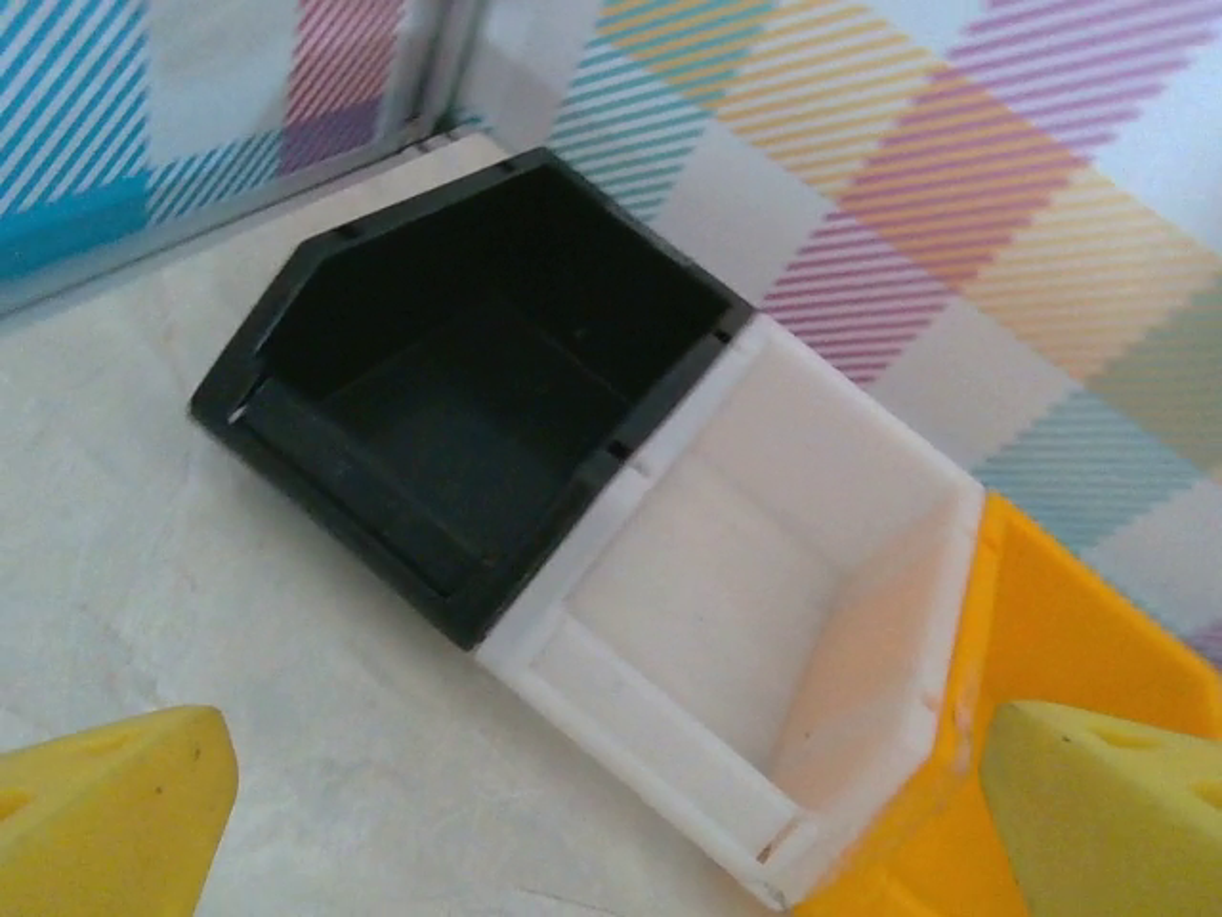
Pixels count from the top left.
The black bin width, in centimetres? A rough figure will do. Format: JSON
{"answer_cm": 12}
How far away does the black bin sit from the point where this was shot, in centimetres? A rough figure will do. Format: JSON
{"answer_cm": 24}
